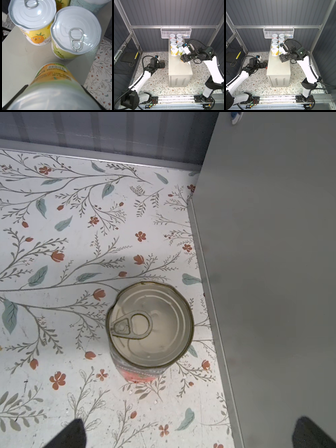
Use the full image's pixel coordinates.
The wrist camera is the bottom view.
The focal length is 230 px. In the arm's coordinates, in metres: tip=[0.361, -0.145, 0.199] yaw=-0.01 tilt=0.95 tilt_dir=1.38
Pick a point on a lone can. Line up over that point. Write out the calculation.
Lone can: pixel (150, 323)
Spot straight below the gripper: (147, 426)
Gap right in the image ≈ -0.013 m
Gap up in the image ≈ 0.074 m
Image right, in the arm's axes = (cos(yaw), sin(yaw)) = (cos(-0.01), sin(-0.01)) = (1.000, -0.010)
Image up, in the arm's axes = (-sin(yaw), cos(yaw)) = (0.010, 1.000)
Move = gap right × image right + gap up × image up = -0.013 × (1.000, -0.010) + 0.074 × (0.010, 1.000) = (-0.012, 0.074) m
Target = tip + move = (0.361, -0.145) + (-0.012, 0.074) = (0.349, -0.071) m
Distance to move = √((-0.012)² + 0.074²) = 0.075 m
Already lined up (within 0.02 m)? 0.075 ≥ 0.02, so no
